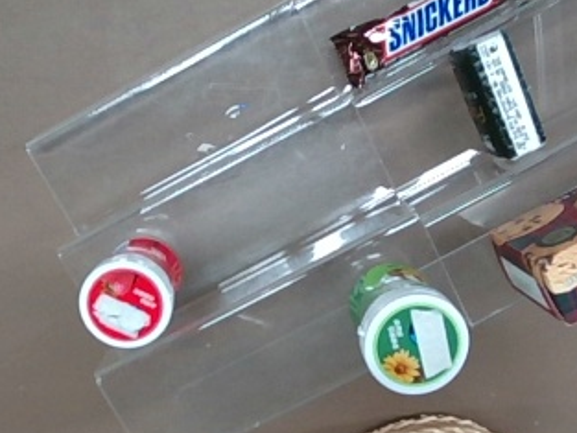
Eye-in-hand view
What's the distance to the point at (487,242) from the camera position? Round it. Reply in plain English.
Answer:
The camera is 49 centimeters from the point at (487,242).
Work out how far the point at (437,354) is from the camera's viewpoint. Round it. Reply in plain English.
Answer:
Maybe 37 centimeters.
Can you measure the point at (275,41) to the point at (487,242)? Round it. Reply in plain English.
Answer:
About 22 centimeters, straight-line.
